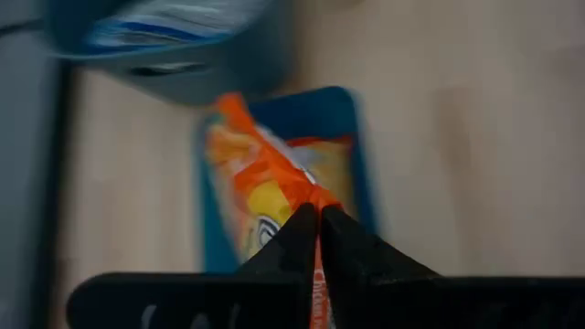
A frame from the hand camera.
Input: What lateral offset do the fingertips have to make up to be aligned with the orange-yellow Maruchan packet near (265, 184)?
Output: 2.4 centimeters to the left
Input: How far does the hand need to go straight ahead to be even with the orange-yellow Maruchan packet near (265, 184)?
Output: around 3.5 centimeters
